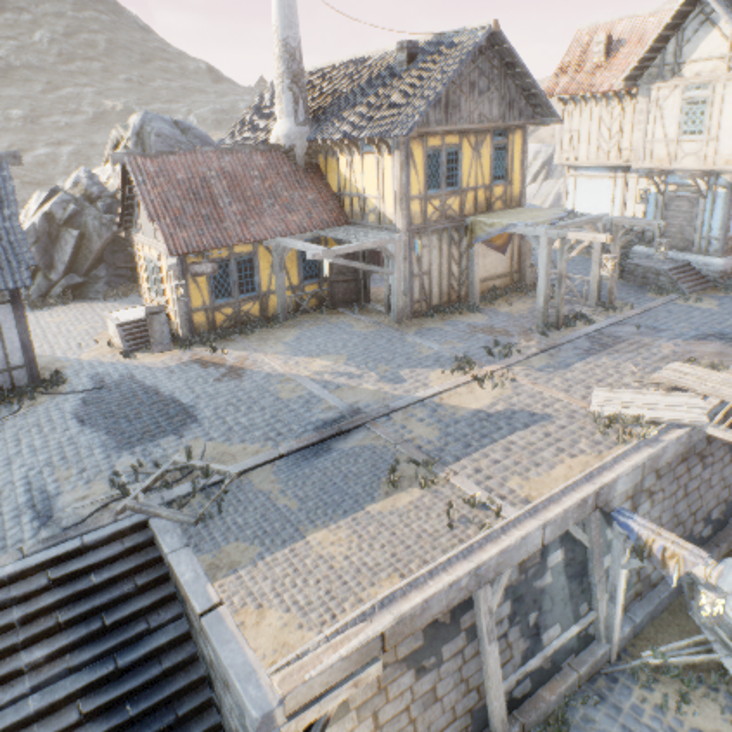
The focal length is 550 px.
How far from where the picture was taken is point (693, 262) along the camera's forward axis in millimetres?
20781

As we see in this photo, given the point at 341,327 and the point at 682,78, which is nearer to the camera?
the point at 341,327

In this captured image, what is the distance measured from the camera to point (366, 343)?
1659 cm

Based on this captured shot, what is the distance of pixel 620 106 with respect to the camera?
2234 centimetres

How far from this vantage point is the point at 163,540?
908cm

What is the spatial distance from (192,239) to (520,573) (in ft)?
40.0

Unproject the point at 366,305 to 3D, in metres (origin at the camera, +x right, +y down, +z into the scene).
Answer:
(-0.05, -2.23, 19.64)

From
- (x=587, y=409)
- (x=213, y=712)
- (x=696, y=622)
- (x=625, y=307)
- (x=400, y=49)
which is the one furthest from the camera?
(x=625, y=307)

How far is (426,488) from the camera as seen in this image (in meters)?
10.3

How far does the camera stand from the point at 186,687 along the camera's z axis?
28.2ft

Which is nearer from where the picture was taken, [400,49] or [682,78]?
[400,49]

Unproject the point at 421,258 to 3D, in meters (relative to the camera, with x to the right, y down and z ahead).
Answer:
(1.75, -3.54, 17.83)

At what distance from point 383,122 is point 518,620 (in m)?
13.1

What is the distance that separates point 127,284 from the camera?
23.1 meters

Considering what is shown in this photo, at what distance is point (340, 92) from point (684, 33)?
39.5 ft

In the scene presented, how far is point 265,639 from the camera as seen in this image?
7.49 m

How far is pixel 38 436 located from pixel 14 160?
7551 millimetres

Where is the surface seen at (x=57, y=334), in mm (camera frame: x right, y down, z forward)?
(-10625, -1098, 18230)

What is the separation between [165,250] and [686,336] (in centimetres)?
1497

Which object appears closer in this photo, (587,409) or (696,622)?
(696,622)

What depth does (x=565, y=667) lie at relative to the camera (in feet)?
34.6

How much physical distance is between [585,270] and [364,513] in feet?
57.0

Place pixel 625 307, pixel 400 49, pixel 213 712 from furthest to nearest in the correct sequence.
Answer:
pixel 625 307 > pixel 400 49 > pixel 213 712
